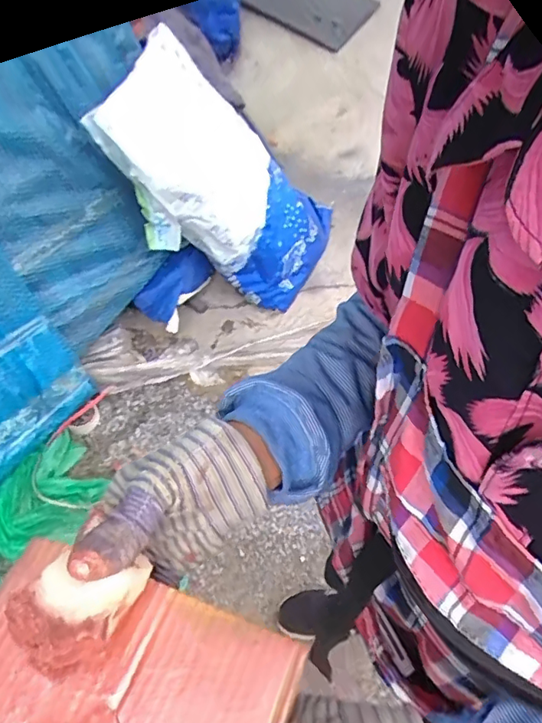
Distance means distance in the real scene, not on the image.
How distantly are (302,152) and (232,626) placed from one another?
5.034 feet

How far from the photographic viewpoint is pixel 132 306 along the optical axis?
139.6 centimetres

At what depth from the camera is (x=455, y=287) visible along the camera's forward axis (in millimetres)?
210

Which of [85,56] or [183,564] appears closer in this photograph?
[183,564]

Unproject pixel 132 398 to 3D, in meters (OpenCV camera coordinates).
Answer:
(-0.351, 0.094, 1.358)

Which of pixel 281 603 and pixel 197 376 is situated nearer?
pixel 281 603

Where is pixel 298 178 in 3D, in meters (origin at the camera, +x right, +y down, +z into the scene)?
(0.080, -0.535, 1.577)

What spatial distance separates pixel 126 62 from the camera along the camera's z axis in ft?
3.935

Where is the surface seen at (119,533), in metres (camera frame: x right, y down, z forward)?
(-0.078, 0.089, 0.277)

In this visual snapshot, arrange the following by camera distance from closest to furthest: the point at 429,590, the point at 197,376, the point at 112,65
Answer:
the point at 429,590 → the point at 112,65 → the point at 197,376

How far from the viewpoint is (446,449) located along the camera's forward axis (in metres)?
0.227

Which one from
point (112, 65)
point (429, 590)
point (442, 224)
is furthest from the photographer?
point (112, 65)

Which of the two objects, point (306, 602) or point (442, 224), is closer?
point (442, 224)

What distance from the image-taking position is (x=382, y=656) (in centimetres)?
39.9

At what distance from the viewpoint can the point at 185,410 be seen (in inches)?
53.09

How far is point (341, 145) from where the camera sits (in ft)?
5.608

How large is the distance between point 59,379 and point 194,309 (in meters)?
0.413

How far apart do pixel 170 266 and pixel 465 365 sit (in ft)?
4.269

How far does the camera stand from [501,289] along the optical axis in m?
0.184

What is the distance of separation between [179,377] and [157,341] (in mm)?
117

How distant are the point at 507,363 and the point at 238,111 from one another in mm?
1463

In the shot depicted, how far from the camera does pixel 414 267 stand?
0.830 ft

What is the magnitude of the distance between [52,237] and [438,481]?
115.0 centimetres
